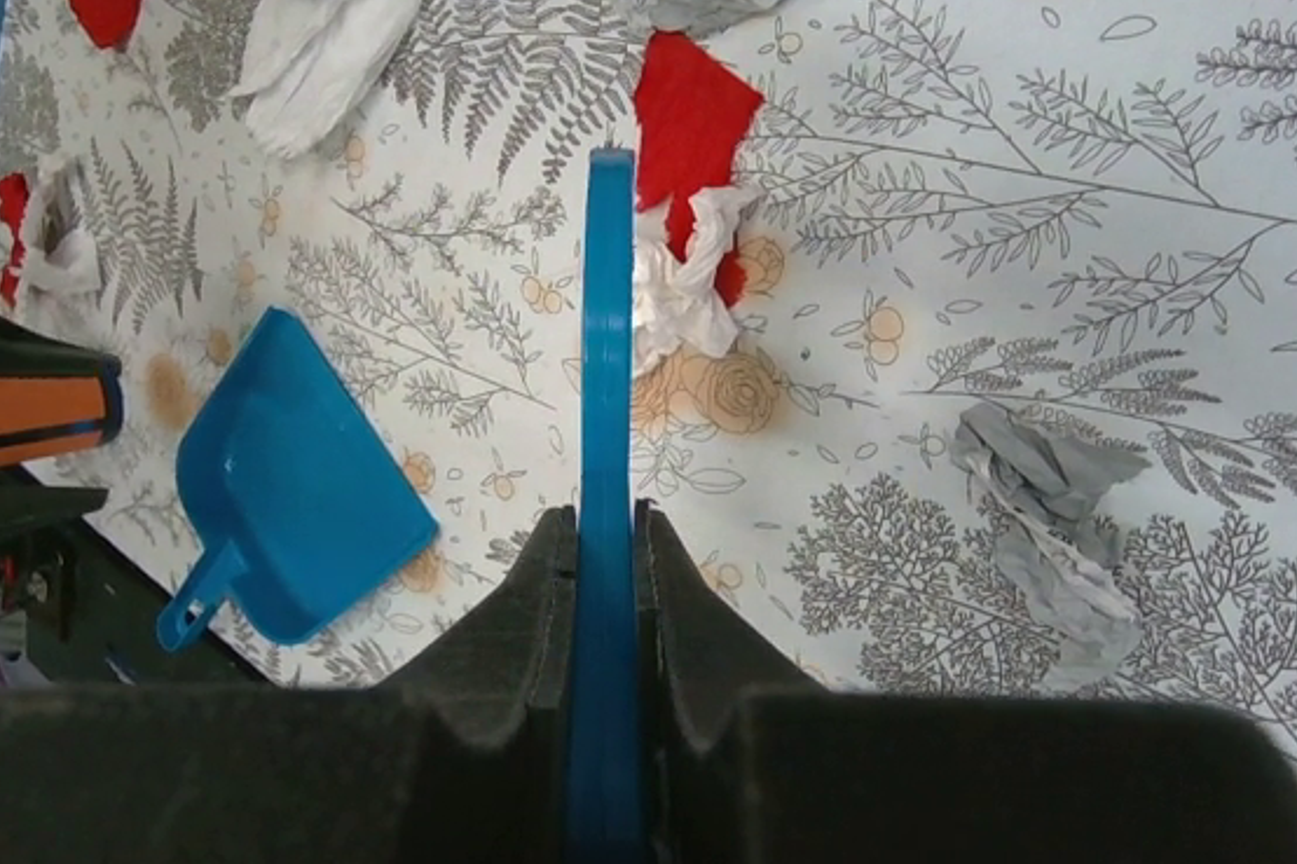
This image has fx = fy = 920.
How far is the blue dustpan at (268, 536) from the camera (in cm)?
43.1
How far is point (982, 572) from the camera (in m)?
0.258
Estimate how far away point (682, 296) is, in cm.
28.3
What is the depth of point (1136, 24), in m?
0.216
